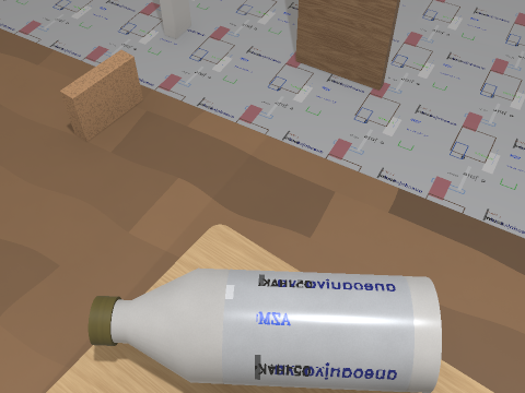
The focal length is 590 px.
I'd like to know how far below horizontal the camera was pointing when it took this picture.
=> Approx. 51°
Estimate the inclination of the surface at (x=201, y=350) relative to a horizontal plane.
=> Approx. 52°
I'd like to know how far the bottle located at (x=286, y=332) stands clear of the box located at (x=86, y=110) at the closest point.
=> Approx. 181 mm
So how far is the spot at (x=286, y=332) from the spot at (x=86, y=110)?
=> Approx. 273 mm
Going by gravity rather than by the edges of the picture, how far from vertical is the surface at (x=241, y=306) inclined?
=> Approx. 82°
